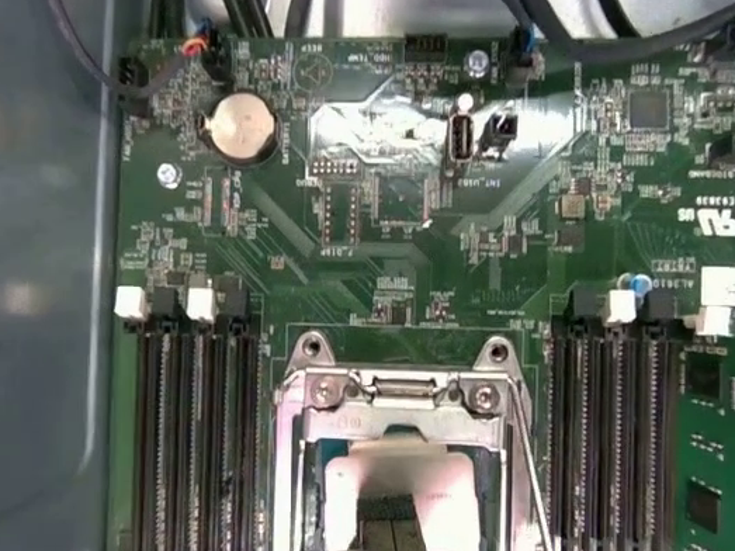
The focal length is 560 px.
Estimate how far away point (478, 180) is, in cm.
16.9
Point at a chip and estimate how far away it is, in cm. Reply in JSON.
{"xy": [647, 111], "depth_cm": 16.7}
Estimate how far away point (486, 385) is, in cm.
16.0
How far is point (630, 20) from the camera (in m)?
0.181
